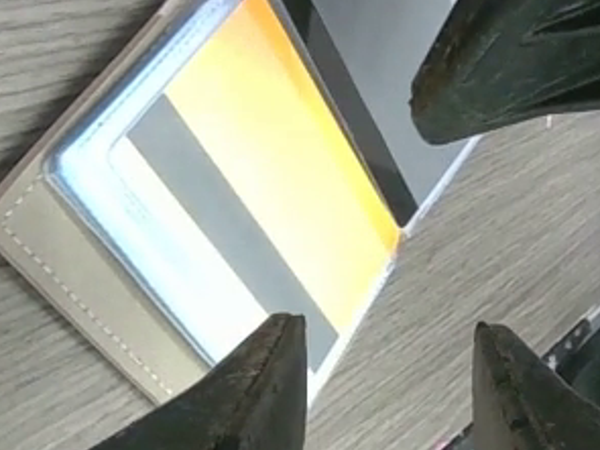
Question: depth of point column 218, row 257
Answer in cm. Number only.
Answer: 19.7

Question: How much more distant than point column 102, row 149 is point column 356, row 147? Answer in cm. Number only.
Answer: 5.6

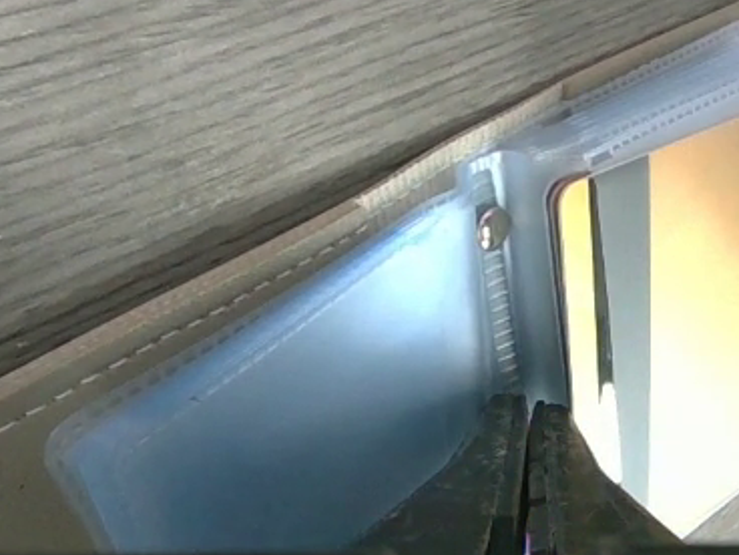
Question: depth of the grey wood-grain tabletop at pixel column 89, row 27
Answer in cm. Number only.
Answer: 9.7

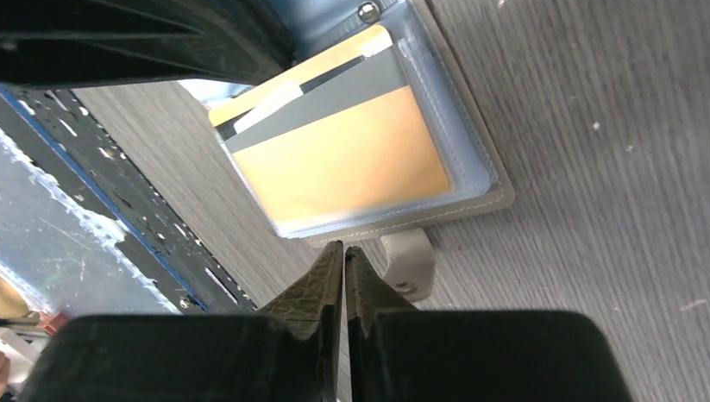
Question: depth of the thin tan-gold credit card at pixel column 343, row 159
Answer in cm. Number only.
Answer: 13.1

